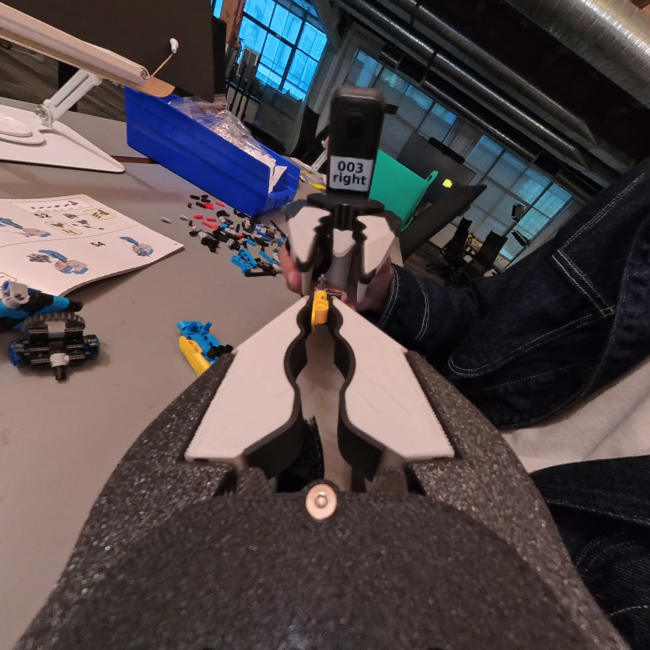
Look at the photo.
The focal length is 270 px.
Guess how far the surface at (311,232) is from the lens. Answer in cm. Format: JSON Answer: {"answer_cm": 17.0}
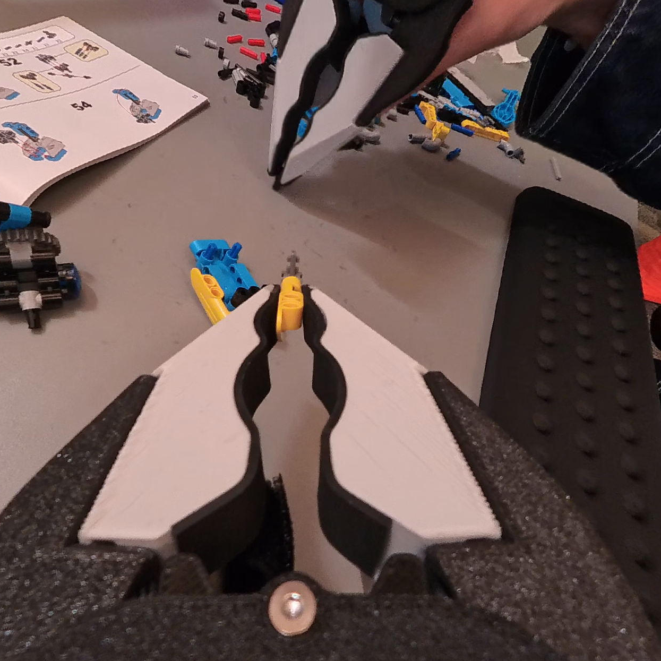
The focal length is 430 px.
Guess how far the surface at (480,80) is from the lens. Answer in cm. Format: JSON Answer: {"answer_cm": 54.1}
